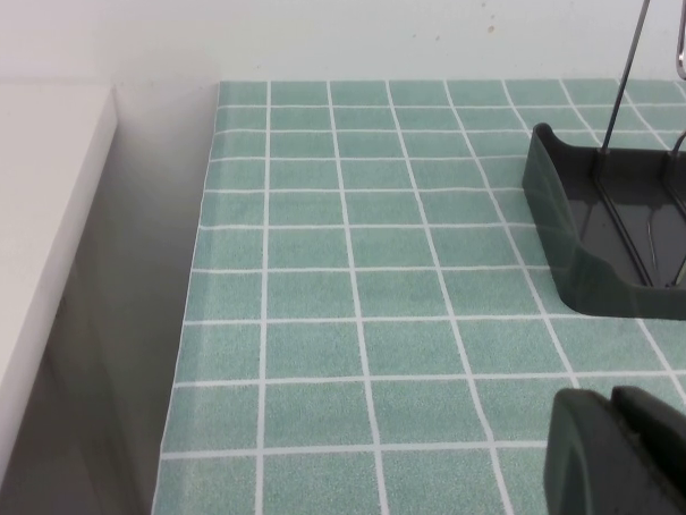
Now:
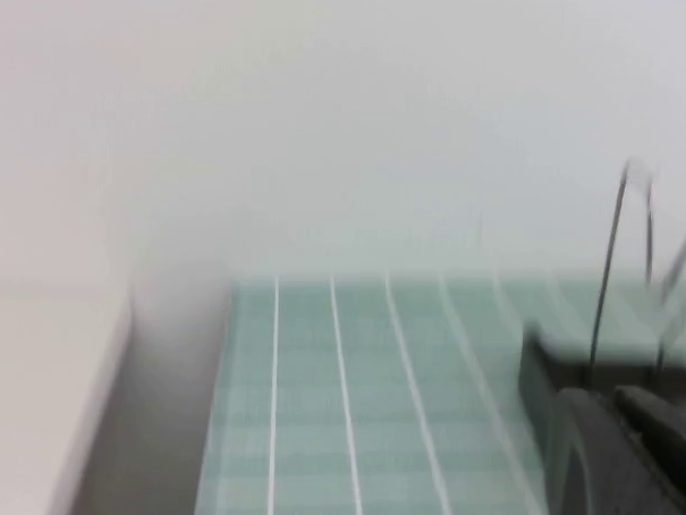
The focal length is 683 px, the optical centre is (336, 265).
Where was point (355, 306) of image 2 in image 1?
[352, 104]
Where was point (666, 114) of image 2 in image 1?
out of view
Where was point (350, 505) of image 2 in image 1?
[348, 294]
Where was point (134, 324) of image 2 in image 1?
[119, 126]
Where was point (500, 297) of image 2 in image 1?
[509, 92]
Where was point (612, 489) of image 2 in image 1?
on the gripper
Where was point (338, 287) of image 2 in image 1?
[334, 88]
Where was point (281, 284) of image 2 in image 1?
[272, 82]
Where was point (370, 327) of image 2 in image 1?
[368, 125]
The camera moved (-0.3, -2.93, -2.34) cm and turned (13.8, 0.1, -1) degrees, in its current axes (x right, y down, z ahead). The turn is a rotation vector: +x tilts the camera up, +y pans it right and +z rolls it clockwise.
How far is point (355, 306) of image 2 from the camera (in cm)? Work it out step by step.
Same point in image 1: (352, 104)
Lens distortion: small
With the camera's turn undone = (352, 104) rotated by (-13.8, -0.1, 1) degrees = (352, 272)
Shift in y = 272 - 306 = -34 px
Pixels from centre = 272 - 265 = 7 px
Depth = (focal length × move down - pixels from centre × move ahead) / shift = (683 × (-2.93) - 7 × (-2.34)) / (-34) = (-2001.19 - (-16.38)) / (-34) = -1984.81 / (-34) = 58.4 cm
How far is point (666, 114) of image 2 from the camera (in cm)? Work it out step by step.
Same point in image 1: out of view, so can't triangulate
Depth ≈ 56.4 cm
